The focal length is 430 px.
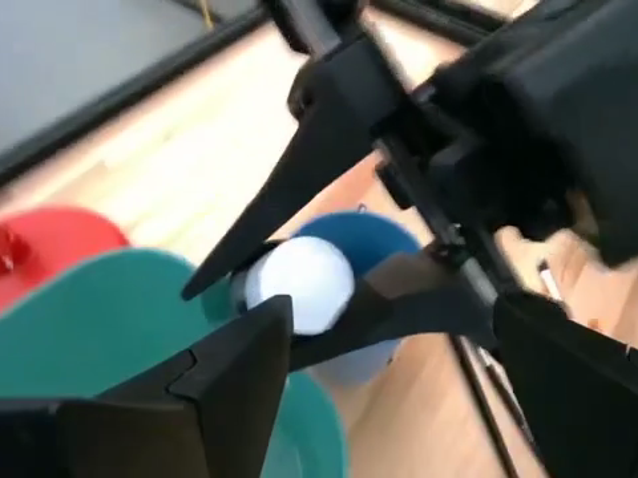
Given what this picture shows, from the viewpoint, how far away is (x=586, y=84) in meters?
0.08

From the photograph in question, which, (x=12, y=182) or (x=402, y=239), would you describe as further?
(x=12, y=182)

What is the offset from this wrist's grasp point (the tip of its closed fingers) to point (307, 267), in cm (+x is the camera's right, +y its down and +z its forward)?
(-2.3, -1.2, 1.4)

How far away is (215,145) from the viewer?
45.5cm

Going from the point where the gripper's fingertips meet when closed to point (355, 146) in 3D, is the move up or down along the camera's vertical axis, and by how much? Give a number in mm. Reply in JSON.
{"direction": "up", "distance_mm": 45}

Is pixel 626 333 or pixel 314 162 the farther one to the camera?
pixel 626 333

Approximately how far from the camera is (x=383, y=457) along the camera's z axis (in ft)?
0.95

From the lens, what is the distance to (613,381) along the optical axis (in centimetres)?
6.0

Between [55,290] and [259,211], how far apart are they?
0.17 metres

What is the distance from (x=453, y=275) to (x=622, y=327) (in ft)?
0.99

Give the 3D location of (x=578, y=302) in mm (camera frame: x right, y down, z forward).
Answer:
(224, 54, 351)

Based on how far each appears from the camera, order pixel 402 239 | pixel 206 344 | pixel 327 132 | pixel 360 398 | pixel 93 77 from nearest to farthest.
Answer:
pixel 206 344 → pixel 327 132 → pixel 402 239 → pixel 360 398 → pixel 93 77

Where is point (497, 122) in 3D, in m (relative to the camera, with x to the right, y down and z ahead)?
(0.049, -0.032, 0.114)

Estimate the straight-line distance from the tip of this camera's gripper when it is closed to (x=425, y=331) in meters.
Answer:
0.03

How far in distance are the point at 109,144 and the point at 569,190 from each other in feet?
1.49

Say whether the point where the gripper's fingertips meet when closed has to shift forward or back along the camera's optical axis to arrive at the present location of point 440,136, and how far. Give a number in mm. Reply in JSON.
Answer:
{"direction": "forward", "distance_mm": 20}

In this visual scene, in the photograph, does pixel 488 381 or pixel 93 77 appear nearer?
pixel 488 381

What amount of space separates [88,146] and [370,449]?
1.287ft

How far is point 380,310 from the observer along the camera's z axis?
13.3cm

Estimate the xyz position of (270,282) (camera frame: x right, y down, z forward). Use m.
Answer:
(-0.013, 0.012, 0.119)

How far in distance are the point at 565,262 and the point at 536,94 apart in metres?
0.34

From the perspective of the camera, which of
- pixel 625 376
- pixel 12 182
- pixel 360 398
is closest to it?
pixel 625 376

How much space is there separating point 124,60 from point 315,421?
2.07m

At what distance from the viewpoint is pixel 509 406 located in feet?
0.99

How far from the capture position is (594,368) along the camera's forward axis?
6.4 centimetres

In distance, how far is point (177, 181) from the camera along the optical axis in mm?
428

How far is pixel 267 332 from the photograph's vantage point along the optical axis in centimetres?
8.8
